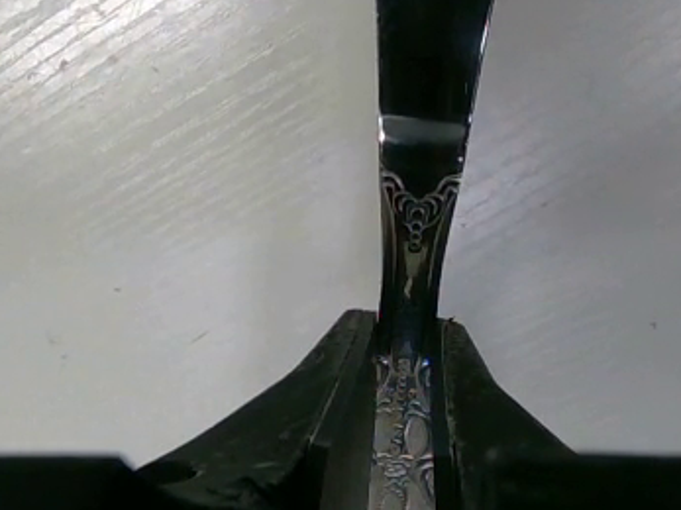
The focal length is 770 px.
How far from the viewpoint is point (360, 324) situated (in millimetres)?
137

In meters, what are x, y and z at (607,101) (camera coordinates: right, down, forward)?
(0.061, -0.035, 0.169)

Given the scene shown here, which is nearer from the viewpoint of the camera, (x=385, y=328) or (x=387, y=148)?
(x=387, y=148)

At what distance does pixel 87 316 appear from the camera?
0.205m

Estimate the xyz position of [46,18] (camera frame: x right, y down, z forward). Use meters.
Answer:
(-0.060, -0.049, 0.166)

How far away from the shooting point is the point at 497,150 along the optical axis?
0.177 meters

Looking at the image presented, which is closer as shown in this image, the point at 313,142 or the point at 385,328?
the point at 385,328

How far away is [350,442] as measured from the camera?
0.355 feet

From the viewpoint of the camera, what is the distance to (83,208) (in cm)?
18.9

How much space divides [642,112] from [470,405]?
0.105 metres

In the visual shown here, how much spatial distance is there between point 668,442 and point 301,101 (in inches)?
5.88

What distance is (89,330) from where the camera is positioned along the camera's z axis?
208mm

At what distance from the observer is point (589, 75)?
0.547 ft

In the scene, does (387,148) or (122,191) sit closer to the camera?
(387,148)

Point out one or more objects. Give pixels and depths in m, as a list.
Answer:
- silver utensil [438, 65]: 0.116 m

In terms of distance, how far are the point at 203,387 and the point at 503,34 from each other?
0.403 ft

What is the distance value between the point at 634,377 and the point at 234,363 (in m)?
0.111

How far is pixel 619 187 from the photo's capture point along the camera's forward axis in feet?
0.592
